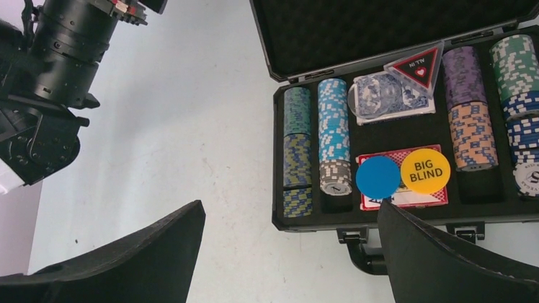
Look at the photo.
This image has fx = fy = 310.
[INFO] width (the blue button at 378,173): 1.9 in
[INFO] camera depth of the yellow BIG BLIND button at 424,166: 13.2 in
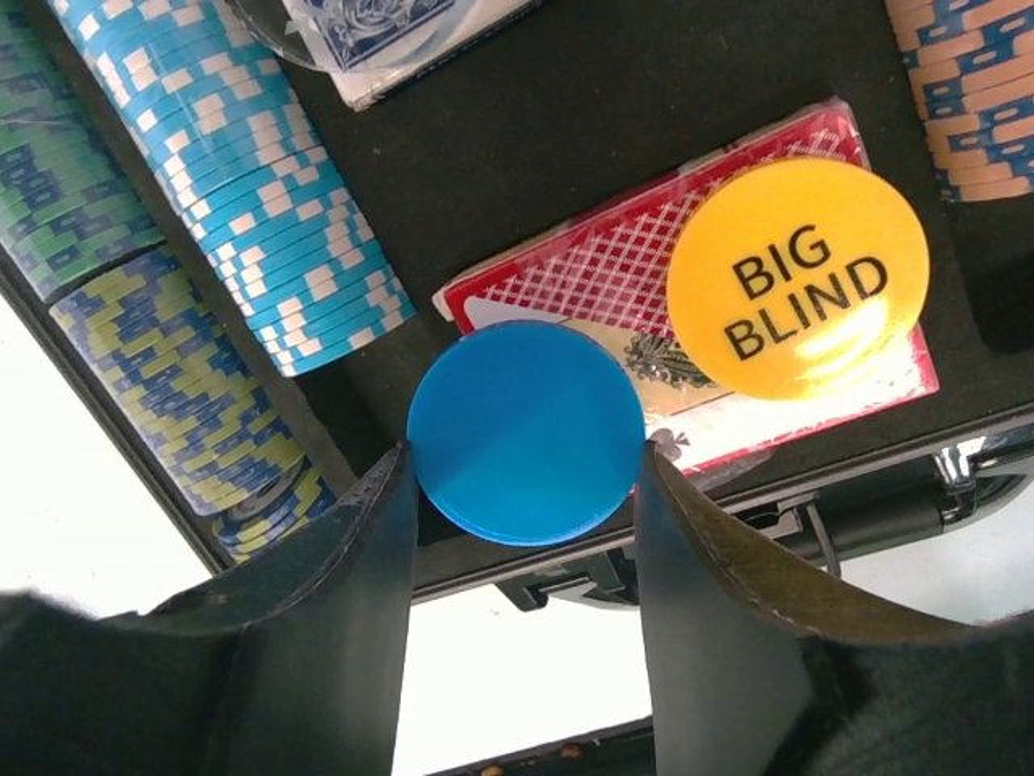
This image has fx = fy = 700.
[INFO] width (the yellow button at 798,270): 1.9 in
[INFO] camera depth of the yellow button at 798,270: 5.3 in
